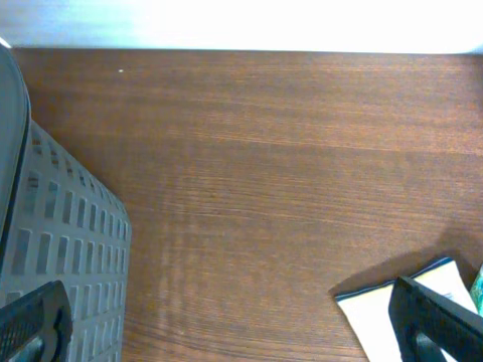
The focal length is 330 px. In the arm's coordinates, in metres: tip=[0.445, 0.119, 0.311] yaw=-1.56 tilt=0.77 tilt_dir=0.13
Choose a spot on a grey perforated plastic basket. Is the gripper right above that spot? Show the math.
Grey perforated plastic basket: pixel (36, 242)
Spot straight below the gripper: (260, 287)
Error right in the image ≈ -0.139 m
Error up in the image ≈ 0.028 m
Image right, in the arm's axes = (cos(yaw), sin(yaw)) = (cos(-1.56), sin(-1.56)) = (0.011, -1.000)
Image up, in the arm's axes = (-sin(yaw), cos(yaw)) = (1.000, 0.011)
Move = error right × image right + error up × image up = -0.139 × (0.011, -1.000) + 0.028 × (1.000, 0.011) = (0.026, 0.139) m
Goal = tip + move = (0.445, 0.119) + (0.026, 0.139) = (0.471, 0.258) m
Distance to move = √(0.026² + 0.139²) = 0.141 m
Lined up (within 0.02 m)? 0.141 ≥ 0.02, so no
